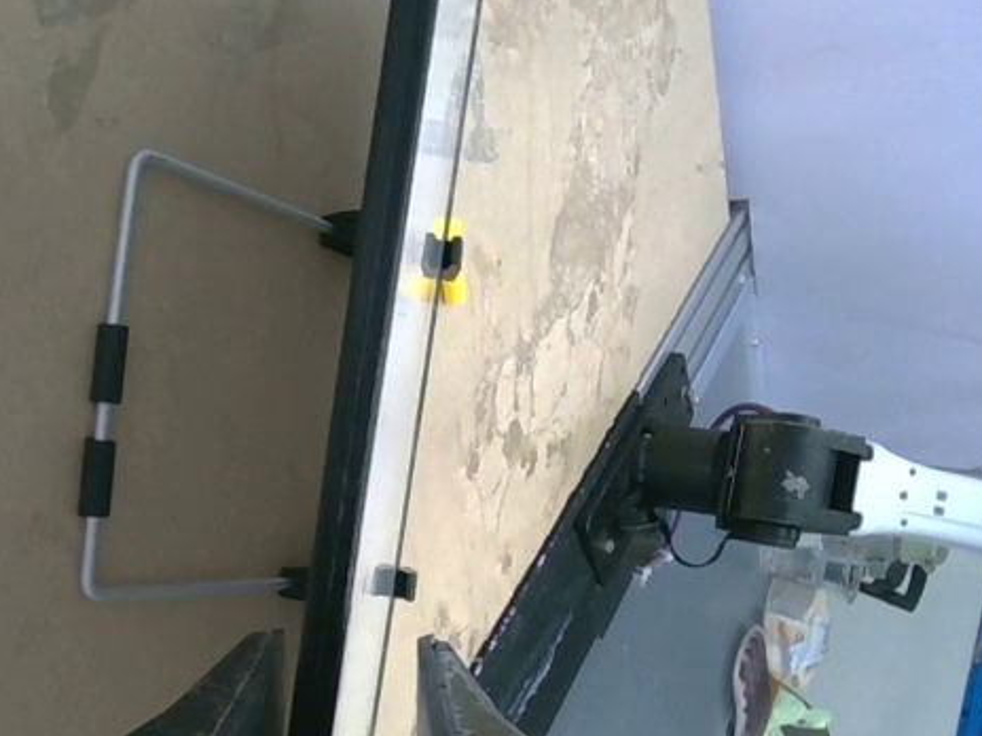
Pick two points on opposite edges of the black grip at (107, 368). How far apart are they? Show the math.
Physical size ≈ 2.7 cm
Edges: (105, 403), (112, 323)
Size in the image = √((112 - 105)² + (403 - 323)²) = 80 px
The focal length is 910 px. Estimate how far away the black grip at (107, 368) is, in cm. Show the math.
Distance = focal length · physical size / size in the image = 910 · 2.7 / 80 = 30.7 cm
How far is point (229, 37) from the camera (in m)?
0.325
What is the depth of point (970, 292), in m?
0.775
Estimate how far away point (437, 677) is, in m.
0.122
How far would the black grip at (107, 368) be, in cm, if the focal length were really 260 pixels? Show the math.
Distance = focal length · physical size / size in the image = 260 · 2.7 / 80 = 8.8 cm
